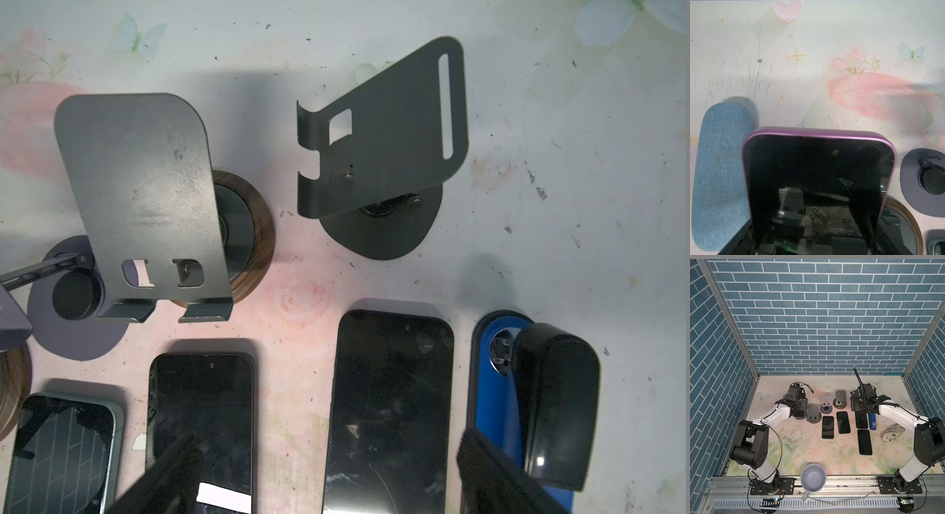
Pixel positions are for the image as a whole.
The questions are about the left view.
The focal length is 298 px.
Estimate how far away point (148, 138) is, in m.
0.134
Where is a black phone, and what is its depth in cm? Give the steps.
Position in the image: (390, 411)
Opposite edges: (330, 417), (449, 425)
Size in the image = √((449 − 330)² + (425 − 417)²) = 119 px
Physical size ≈ 7.1 cm
Depth = focal length × physical size / size in the image = 298 × 7.1 / 119 = 17.8 cm
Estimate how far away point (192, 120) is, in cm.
13.1
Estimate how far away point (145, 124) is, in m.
0.132
